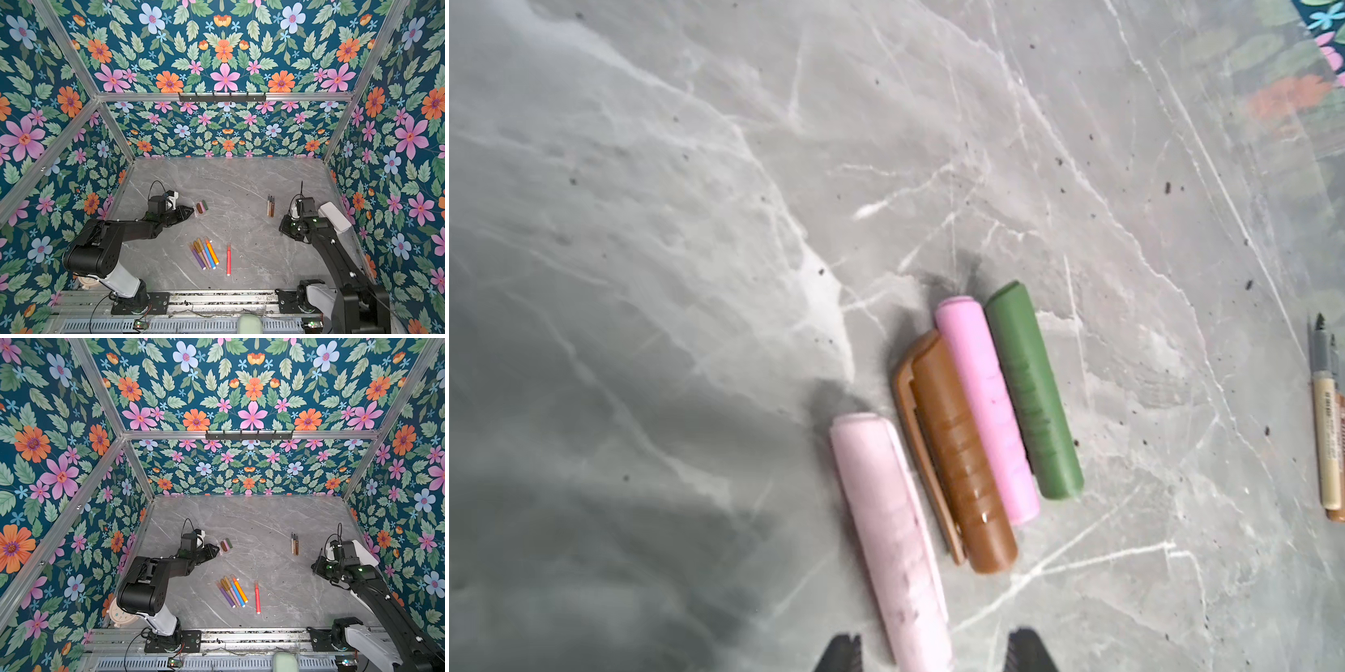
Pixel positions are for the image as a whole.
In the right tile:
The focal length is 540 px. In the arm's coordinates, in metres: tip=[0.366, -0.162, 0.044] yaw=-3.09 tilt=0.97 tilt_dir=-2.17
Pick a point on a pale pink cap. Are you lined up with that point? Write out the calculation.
Pale pink cap: at (889, 542)
Going straight down, the gripper lands at: (836, 636)
Offset right in the picture ≈ 0.005 m
Offset up in the picture ≈ 0.019 m
Picture right, in the arm's axes = (cos(yaw), sin(yaw)) = (cos(-3.09), sin(-3.09)) = (-0.999, -0.052)
Picture up, in the arm's axes = (-sin(yaw), cos(yaw)) = (0.052, -0.999)
Move = offset right × picture right + offset up × picture up = 0.005 × (-0.999, -0.052) + 0.019 × (0.052, -0.999) = (-0.004, -0.019) m
New position = tip + move = (0.366, -0.162) + (-0.004, -0.019) = (0.362, -0.181) m
Distance to move = √((-0.004)² + (-0.019)²) = 0.019 m
Lined up (within 0.02 m)? 0.019 < 0.02, so yes
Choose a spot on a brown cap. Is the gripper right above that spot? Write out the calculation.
Brown cap: at (963, 459)
Going straight down, the gripper lands at: (836, 636)
Offset right in the picture ≈ 0.026 m
Offset up in the picture ≈ 0.036 m
Picture right, in the arm's axes = (cos(yaw), sin(yaw)) = (cos(-3.09), sin(-3.09)) = (-0.999, -0.052)
Picture up, in the arm's axes = (-sin(yaw), cos(yaw)) = (0.052, -0.999)
Move = offset right × picture right + offset up × picture up = 0.026 × (-0.999, -0.052) + 0.036 × (0.052, -0.999) = (-0.024, -0.037) m
New position = tip + move = (0.366, -0.162) + (-0.024, -0.037) = (0.342, -0.199) m
Distance to move = √((-0.024)² + (-0.037)²) = 0.044 m
Lined up (within 0.02 m)? 0.044 ≥ 0.02, so no
